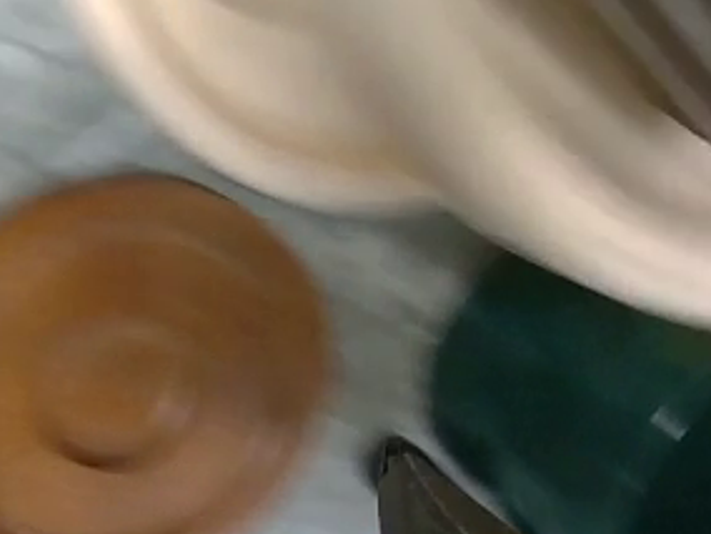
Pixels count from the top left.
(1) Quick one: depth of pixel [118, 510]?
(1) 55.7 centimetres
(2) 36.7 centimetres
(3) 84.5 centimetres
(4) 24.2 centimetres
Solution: (4)
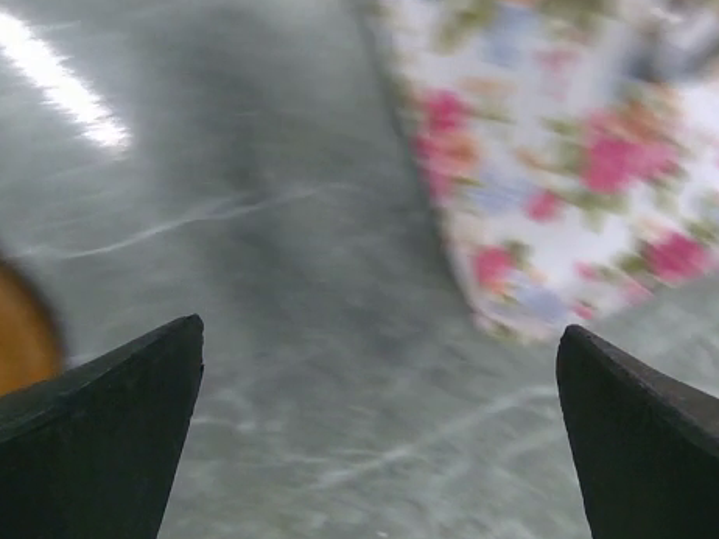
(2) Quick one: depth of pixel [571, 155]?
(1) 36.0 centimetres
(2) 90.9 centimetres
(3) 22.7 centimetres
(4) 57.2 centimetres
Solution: (3)
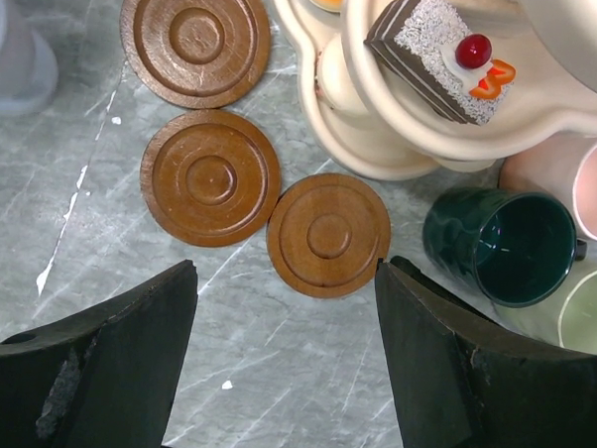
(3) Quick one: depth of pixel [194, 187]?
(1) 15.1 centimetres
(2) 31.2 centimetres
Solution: (2)
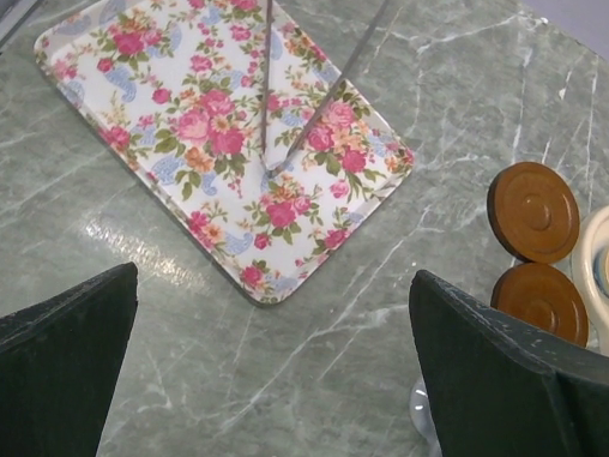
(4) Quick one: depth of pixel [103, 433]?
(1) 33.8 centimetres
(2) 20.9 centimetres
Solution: (1)
